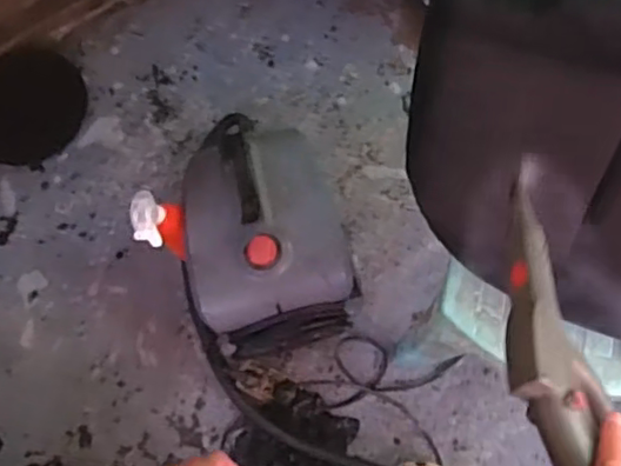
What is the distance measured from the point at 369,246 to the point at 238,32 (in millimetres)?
595

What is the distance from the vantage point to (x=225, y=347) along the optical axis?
4.915 feet

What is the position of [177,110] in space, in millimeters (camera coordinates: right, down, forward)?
(-297, -278, 1634)

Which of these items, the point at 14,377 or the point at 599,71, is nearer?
the point at 599,71

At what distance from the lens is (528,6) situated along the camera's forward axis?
0.615 metres

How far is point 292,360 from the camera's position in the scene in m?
1.493

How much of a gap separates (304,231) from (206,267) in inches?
7.22

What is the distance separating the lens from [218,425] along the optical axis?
1.495 m

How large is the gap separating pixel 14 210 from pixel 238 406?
66.4 cm

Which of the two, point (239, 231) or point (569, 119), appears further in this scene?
point (239, 231)

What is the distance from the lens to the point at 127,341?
1.575 meters

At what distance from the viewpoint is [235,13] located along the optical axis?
1669 mm

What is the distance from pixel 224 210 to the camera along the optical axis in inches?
49.79

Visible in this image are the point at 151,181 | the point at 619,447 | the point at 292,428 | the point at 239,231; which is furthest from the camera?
the point at 151,181

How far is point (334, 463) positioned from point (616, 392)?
634 millimetres

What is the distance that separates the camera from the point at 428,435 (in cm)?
141.5

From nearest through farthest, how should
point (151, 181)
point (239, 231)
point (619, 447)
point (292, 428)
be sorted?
point (619, 447), point (239, 231), point (292, 428), point (151, 181)

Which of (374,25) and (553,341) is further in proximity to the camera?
(374,25)

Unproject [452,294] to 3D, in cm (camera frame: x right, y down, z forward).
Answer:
(20.6, 8.9, 102.4)

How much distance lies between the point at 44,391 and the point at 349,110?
2.920 feet

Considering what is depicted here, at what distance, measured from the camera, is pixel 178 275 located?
155.4cm

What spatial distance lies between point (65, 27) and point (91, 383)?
2.675 feet

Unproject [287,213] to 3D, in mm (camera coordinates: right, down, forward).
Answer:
(-39, -36, 1300)
